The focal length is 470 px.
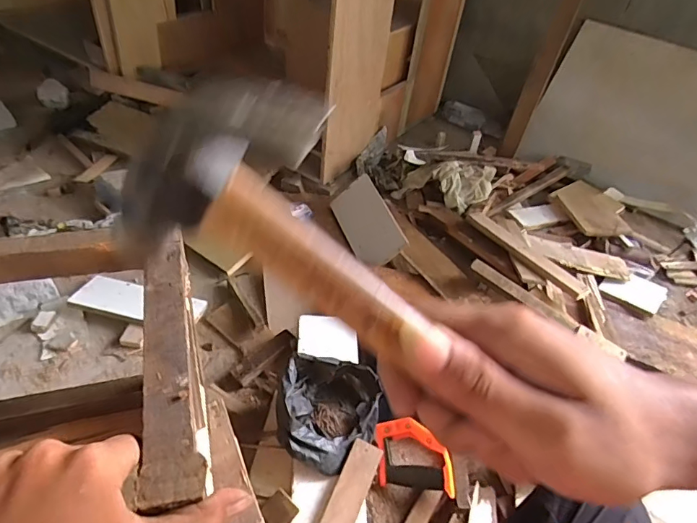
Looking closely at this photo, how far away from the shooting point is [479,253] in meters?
1.17

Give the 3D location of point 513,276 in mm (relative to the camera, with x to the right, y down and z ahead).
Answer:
(389, 35, 1103)

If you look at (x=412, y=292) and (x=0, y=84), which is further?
(x=0, y=84)

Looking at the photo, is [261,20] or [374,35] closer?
[374,35]

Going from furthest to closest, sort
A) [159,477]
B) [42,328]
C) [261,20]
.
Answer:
[261,20] > [42,328] > [159,477]

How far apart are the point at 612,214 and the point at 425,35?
78.7cm

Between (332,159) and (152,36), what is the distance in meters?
0.89

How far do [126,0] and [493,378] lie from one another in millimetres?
1859

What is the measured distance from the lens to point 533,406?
0.17m

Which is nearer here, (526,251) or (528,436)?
(528,436)

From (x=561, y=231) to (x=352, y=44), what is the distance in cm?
76.6

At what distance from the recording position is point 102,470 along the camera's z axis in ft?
0.71

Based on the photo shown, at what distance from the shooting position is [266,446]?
81.2 cm

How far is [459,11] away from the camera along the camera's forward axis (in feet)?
5.16

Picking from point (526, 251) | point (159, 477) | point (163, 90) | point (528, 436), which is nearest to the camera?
point (528, 436)

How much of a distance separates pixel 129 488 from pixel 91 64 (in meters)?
1.88

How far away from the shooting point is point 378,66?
1.32 m

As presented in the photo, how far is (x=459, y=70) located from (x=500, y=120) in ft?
0.91

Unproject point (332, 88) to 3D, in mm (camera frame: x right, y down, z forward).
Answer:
(-40, -440, 1192)

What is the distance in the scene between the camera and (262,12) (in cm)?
193.6

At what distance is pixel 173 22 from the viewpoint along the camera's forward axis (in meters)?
1.68

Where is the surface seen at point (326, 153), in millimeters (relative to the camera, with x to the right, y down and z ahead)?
(-62, -307, 1332)

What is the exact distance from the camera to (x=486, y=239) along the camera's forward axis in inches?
46.26
